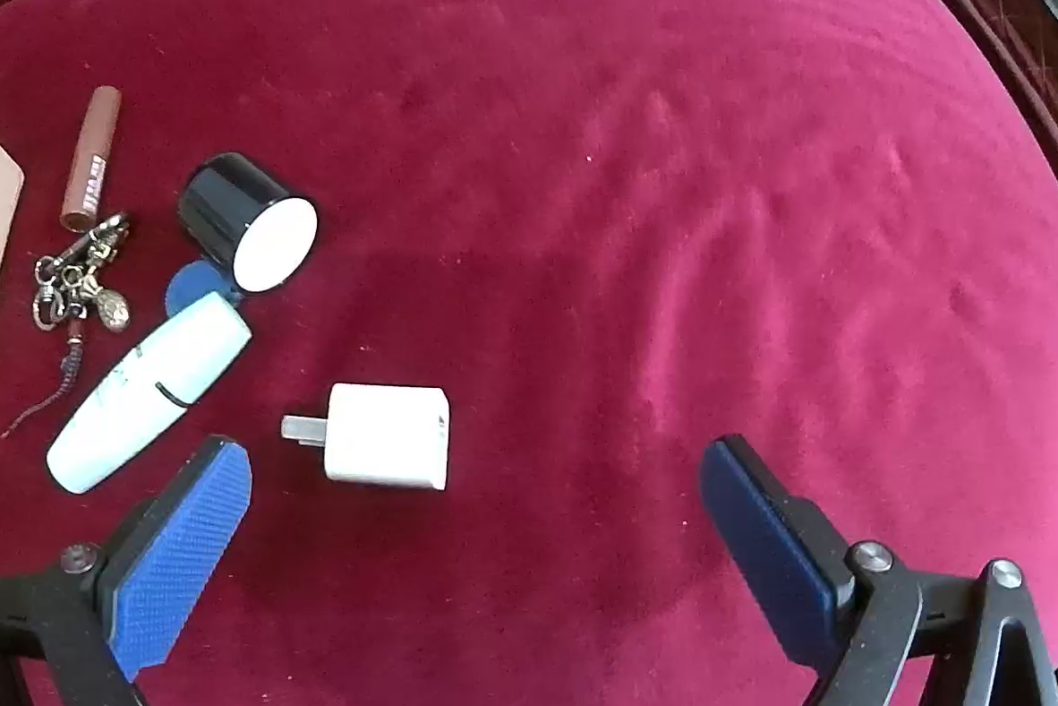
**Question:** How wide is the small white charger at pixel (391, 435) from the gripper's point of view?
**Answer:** approx. 2.6 centimeters

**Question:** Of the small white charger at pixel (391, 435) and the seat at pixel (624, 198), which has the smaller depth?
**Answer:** the small white charger

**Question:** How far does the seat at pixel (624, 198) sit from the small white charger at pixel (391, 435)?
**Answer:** approx. 11.6 centimeters

